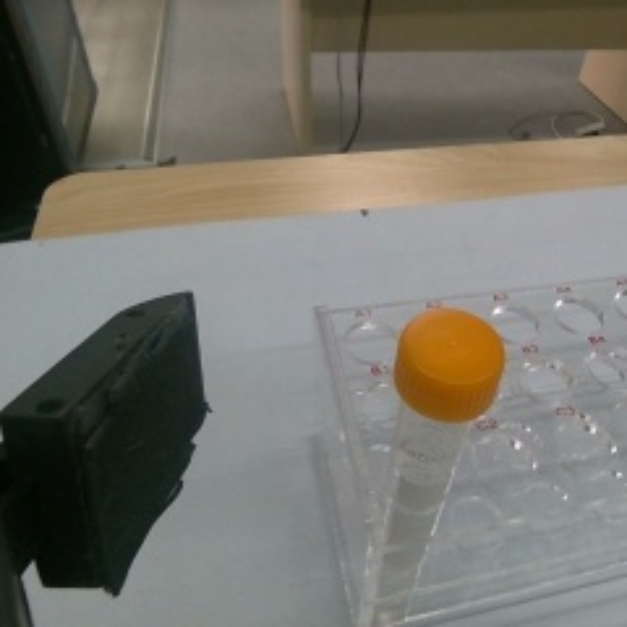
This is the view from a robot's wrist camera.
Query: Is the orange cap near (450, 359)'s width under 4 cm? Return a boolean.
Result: True
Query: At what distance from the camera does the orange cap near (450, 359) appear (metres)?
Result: Approximately 0.106 m
